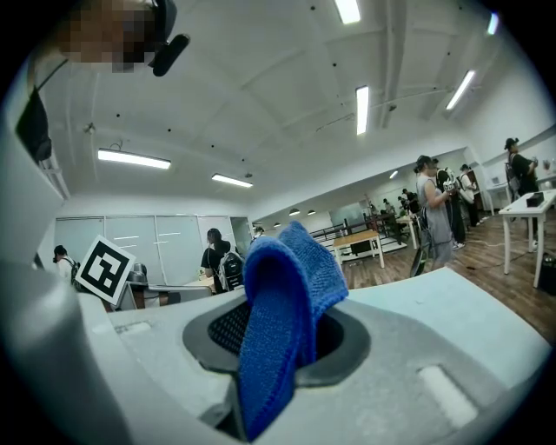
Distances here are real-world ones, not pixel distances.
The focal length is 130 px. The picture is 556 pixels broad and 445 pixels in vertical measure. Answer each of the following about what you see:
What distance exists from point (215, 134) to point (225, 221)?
2.444 m

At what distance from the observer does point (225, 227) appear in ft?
12.605

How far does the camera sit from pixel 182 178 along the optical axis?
2.968 metres

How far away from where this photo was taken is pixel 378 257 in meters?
2.836

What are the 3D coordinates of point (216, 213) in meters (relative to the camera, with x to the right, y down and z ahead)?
(-1.895, -0.337, 3.725)

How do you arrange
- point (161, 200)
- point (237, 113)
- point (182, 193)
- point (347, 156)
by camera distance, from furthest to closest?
point (347, 156)
point (182, 193)
point (161, 200)
point (237, 113)

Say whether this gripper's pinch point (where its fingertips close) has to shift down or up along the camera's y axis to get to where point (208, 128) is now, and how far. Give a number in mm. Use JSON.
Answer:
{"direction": "up", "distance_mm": 2027}

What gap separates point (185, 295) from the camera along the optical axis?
6.33 inches

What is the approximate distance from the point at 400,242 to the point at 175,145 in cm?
599.6

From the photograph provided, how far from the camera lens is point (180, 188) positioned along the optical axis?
2906 millimetres

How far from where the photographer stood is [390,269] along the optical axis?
6.600 feet

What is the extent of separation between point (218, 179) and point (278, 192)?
2.232 metres

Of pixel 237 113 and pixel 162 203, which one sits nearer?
pixel 237 113

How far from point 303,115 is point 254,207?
11.192 feet

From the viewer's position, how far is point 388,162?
2.780 meters

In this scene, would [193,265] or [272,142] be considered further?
[272,142]

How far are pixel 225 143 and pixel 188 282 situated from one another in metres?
3.315

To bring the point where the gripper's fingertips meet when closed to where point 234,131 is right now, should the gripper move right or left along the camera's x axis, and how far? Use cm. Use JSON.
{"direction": "left", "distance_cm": 97.8}

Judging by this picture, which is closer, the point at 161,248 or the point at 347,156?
the point at 161,248

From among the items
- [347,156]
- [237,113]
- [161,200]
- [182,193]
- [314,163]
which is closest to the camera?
[237,113]

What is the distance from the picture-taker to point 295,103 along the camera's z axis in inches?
82.43

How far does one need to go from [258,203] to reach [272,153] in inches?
75.96

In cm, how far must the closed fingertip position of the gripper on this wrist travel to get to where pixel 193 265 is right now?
342.2

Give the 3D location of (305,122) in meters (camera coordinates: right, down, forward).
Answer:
(0.617, -2.427, 2.639)

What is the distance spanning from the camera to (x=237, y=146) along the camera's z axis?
114.76 inches

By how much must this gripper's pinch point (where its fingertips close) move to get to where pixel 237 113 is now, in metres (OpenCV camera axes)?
(-0.814, -2.234, 1.943)

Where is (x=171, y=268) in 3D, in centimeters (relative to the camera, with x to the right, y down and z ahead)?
(-230.3, 95.0, 225.2)
